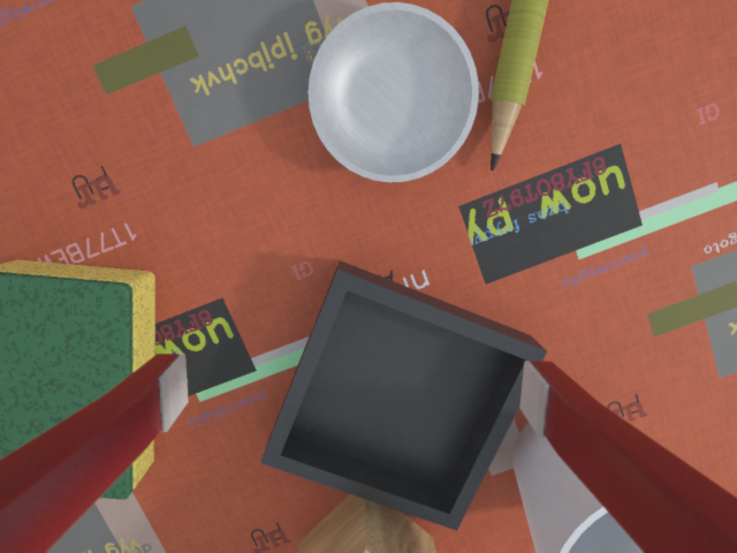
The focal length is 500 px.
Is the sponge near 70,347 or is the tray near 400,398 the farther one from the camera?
The tray

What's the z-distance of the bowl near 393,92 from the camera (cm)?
Around 24.2 centimetres

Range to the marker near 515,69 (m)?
Around 0.230 metres

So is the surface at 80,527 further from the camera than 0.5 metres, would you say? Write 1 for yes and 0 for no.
0

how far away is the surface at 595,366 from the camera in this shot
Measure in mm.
Around 279 millimetres

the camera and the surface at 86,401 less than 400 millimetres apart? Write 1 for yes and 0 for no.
1

